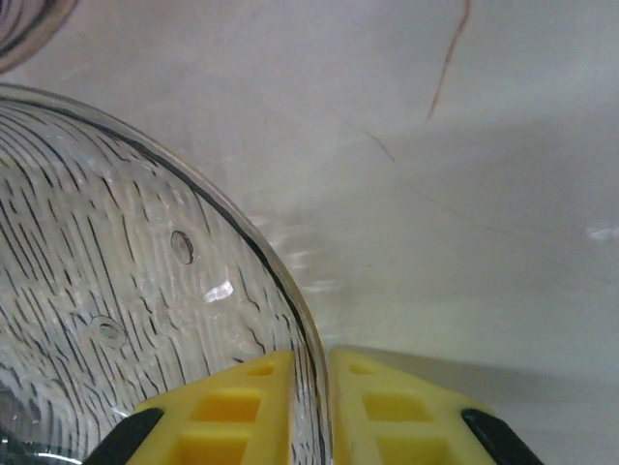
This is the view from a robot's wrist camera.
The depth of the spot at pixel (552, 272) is 3 inches.
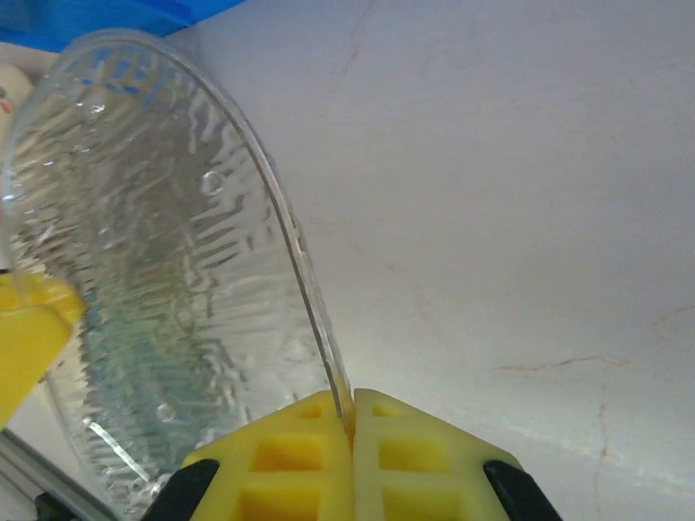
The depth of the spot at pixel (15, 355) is 5 inches.
